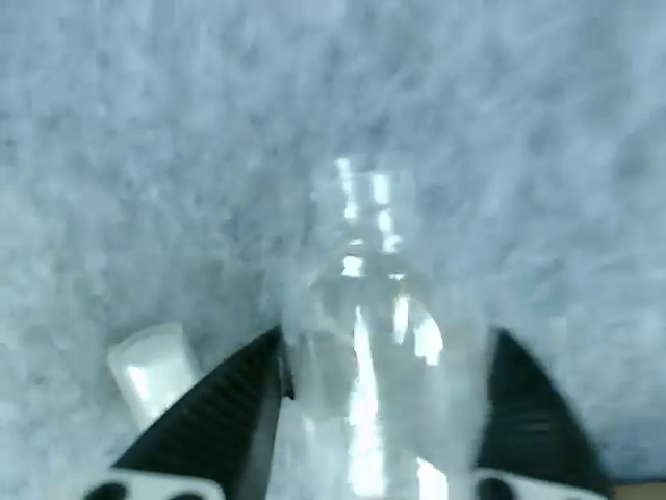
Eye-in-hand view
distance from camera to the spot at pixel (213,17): 9.2 cm
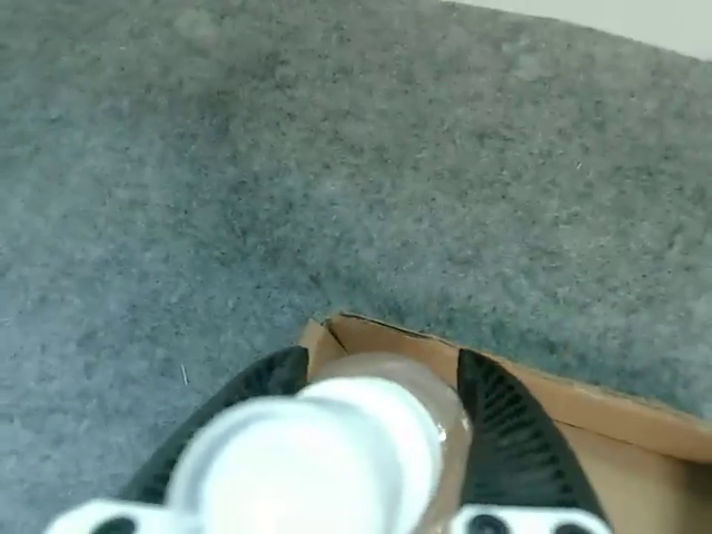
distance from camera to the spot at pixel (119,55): 24.0 cm
